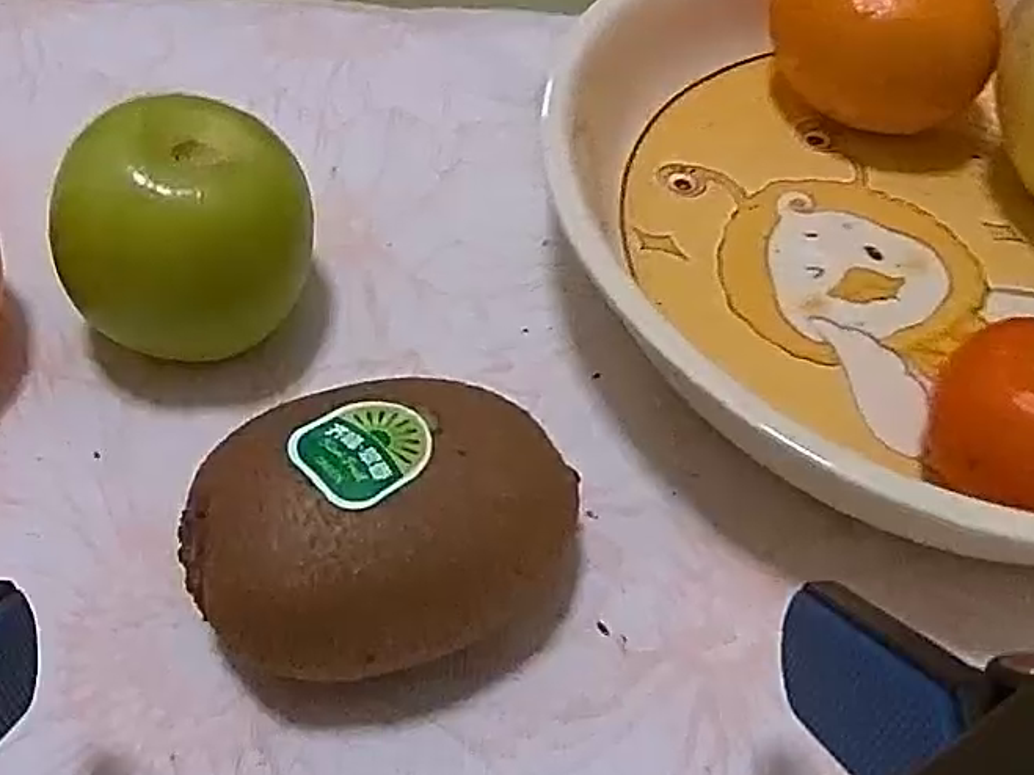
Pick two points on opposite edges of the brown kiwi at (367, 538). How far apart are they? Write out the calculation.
Real span ≈ 6.5 cm
Endpoints: (184, 575), (581, 496)
Span in the image = √((581 - 184)² + (575 - 496)²) = 405 px
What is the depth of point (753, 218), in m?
0.257
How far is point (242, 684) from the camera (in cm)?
18.9
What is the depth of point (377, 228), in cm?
26.5
